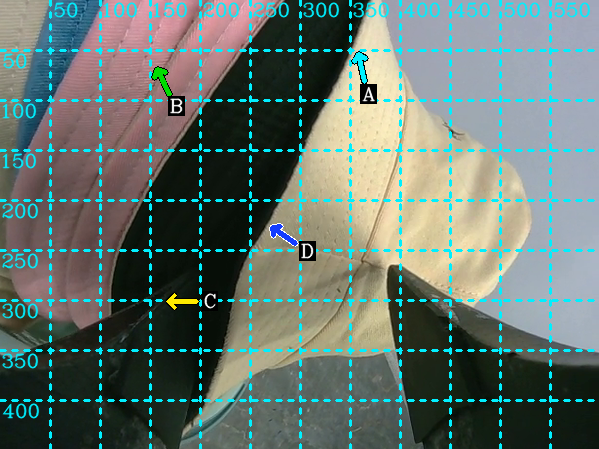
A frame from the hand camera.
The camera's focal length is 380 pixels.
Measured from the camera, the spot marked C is 4.1 inches away.
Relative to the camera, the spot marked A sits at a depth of 4.6 inches.
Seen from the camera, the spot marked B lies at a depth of 3.7 inches.
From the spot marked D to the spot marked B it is 2.1 inches.
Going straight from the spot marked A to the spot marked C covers 3.7 inches.
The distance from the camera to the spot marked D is 4.6 inches.
